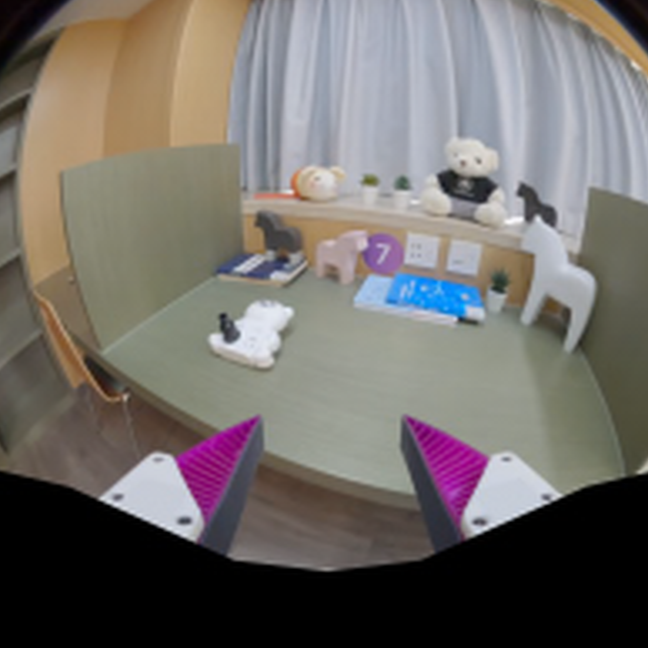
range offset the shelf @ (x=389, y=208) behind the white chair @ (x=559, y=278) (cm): 27.6
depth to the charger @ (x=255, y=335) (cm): 50.3
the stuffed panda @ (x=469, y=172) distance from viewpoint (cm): 62.5
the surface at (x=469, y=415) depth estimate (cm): 39.1
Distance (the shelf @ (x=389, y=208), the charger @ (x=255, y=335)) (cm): 52.8
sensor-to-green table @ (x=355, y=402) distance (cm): 42.8
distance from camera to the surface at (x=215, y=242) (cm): 79.7
